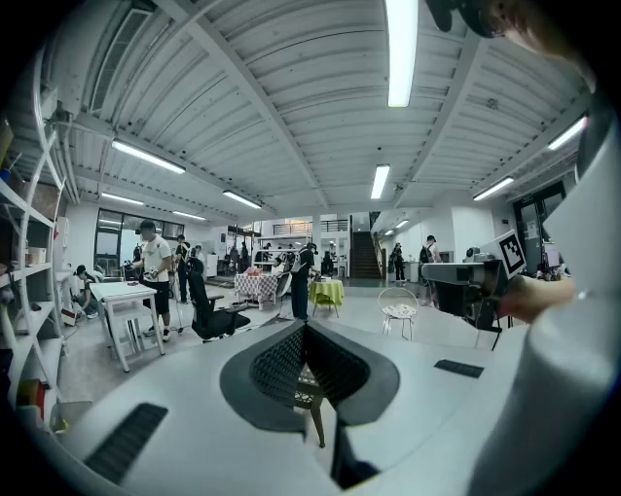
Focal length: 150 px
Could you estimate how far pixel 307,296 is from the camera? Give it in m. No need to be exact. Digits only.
2.5
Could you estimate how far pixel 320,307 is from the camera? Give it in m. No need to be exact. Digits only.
3.2
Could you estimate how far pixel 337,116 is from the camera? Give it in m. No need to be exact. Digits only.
1.4
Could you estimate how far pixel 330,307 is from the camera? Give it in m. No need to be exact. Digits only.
3.1
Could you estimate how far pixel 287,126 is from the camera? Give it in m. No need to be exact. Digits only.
1.6
